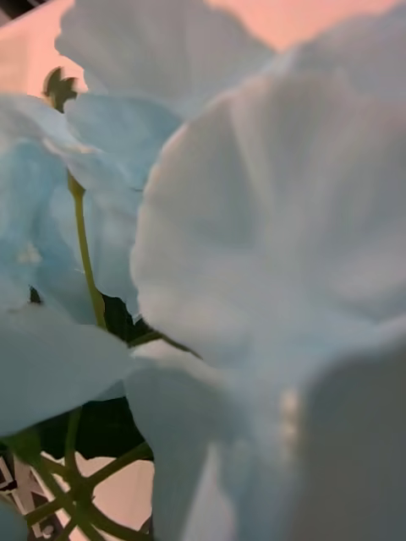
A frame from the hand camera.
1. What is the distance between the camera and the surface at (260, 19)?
25 centimetres, roughly.
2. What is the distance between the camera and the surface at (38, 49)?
53 centimetres, roughly.
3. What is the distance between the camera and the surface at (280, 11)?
24 centimetres, roughly.
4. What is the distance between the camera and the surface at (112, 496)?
38 centimetres, roughly.
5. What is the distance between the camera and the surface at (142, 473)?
34 centimetres, roughly.
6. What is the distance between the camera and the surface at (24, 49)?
56 centimetres, roughly.
